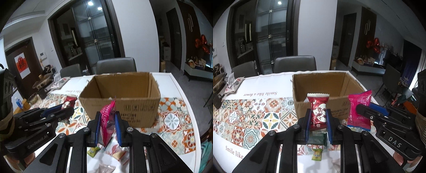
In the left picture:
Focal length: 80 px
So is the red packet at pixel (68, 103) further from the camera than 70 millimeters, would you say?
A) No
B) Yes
B
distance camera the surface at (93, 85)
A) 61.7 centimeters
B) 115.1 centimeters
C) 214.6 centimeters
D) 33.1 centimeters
D
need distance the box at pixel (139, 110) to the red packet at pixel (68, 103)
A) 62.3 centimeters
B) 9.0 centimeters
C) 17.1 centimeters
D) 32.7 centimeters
C
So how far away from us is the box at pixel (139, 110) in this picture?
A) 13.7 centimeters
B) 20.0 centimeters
B
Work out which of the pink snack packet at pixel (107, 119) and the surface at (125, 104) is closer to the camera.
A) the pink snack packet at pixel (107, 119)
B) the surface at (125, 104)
A
